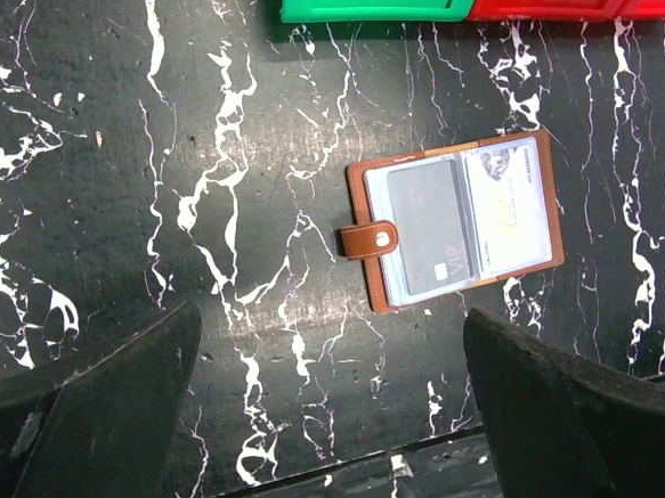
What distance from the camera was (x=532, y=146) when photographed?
324mm

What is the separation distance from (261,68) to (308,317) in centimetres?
16.1

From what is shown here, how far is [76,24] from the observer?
0.248 metres

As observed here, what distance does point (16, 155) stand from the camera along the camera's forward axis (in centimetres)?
24.3

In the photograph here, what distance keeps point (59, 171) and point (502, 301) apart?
12.20 inches

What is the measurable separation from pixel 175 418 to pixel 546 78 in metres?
0.349

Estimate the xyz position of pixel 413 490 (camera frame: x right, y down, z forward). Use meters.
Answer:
(0.061, 0.183, 0.332)

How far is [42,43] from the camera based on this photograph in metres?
0.244

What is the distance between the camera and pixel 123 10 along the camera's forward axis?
0.254 m

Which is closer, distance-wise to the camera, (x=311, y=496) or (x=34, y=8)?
(x=34, y=8)

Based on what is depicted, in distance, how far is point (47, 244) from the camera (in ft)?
0.821

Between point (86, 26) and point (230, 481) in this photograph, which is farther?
point (230, 481)

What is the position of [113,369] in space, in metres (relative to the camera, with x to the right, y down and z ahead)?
(-0.045, 0.025, 0.092)

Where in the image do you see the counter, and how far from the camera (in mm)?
(149, 150), 263 mm

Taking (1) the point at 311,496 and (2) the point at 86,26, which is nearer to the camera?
(2) the point at 86,26

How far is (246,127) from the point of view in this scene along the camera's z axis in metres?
0.278

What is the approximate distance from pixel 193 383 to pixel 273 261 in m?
0.091

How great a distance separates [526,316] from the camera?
0.350m
